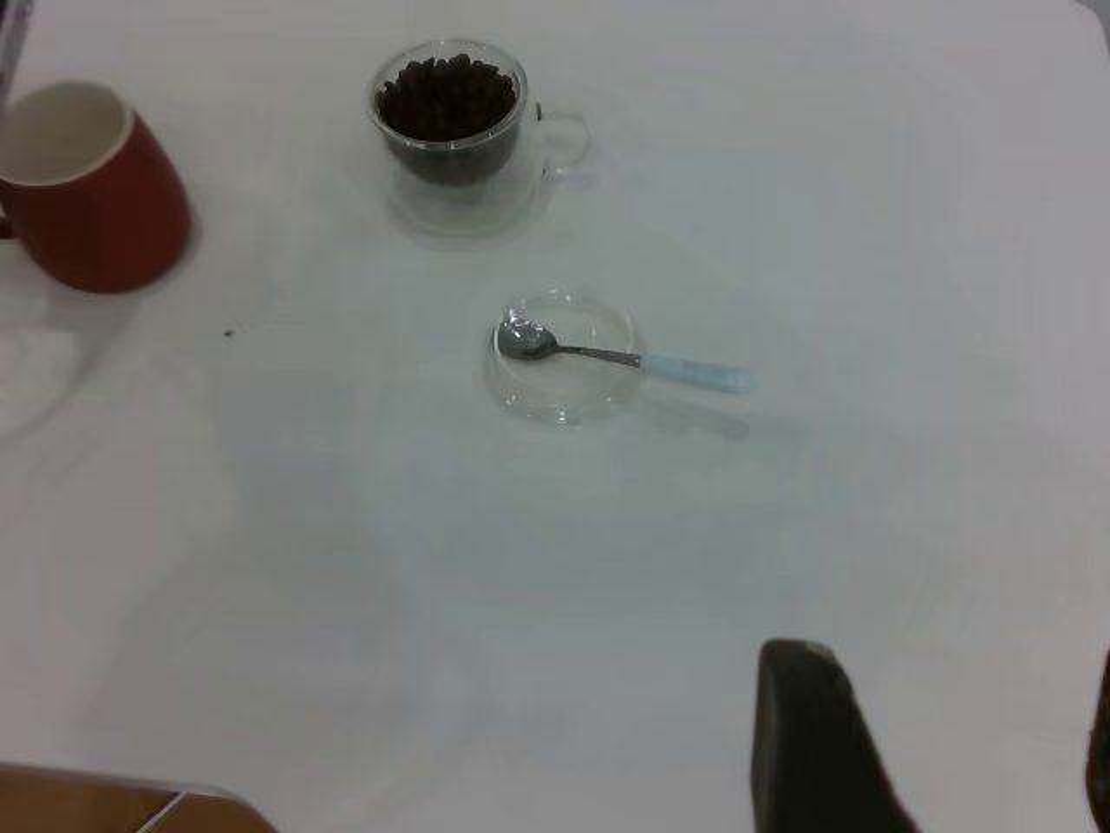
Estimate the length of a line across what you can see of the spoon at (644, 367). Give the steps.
Actual span ≈ 13.8 cm
Edge pixels: (495, 333), (748, 392)
Span in the image = √((748 − 495)² + (392 − 333)²) = 260 px
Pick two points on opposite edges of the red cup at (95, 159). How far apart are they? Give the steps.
Actual span ≈ 10.9 cm
Edge pixels: (95, 85), (95, 292)
Span in the image = 292 − 85 = 207 px
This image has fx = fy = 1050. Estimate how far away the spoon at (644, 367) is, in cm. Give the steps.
Depth = focal length × actual span / span in the image = 1050 × 13.8 / 260 = 55.7 cm
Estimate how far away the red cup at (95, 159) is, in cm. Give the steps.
Depth = focal length × actual span / span in the image = 1050 × 10.9 / 207 = 55.3 cm
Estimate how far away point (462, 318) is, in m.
0.585
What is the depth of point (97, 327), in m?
0.592
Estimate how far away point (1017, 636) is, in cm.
47.9
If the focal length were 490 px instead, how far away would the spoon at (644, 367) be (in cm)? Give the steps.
Depth = focal length × actual span / span in the image = 490 × 13.8 / 260 = 26.0 cm
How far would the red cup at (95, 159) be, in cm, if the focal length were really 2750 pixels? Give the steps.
Depth = focal length × actual span / span in the image = 2750 × 10.9 / 207 = 144.8 cm
